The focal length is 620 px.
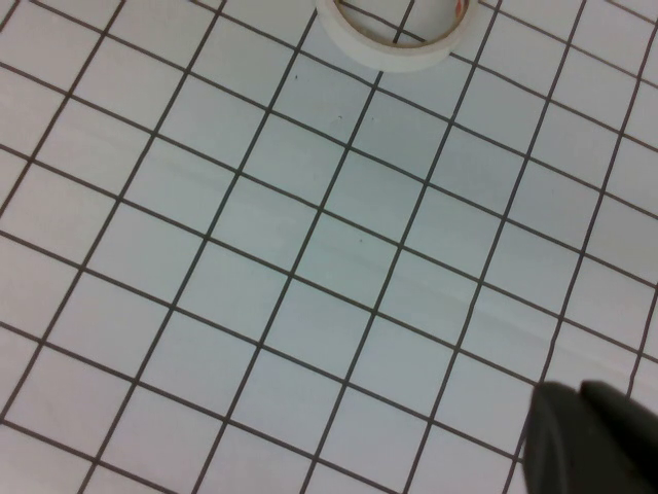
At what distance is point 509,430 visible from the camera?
1.093 ft

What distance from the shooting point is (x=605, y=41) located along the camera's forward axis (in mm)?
383

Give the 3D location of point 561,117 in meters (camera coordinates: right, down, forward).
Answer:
(0.142, -0.080, 0.370)

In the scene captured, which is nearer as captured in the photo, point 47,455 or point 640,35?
point 47,455

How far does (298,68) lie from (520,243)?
0.159 m

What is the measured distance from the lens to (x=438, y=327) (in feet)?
1.105

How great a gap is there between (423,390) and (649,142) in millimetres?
205

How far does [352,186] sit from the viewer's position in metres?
0.343

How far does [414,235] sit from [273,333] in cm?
9.5

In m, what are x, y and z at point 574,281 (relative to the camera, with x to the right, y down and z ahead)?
(0.143, 0.016, 0.353)

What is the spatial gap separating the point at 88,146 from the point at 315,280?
13.7 cm

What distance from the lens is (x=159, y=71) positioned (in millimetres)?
338

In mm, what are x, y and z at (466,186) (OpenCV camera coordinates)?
(82, -38, 353)

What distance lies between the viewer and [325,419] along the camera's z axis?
320 millimetres

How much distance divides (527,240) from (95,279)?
9.25 inches

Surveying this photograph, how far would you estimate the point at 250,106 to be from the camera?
34.2cm

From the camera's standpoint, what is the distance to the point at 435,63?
14.19 inches

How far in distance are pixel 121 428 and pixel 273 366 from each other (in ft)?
0.260

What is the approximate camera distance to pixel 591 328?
13.76 inches
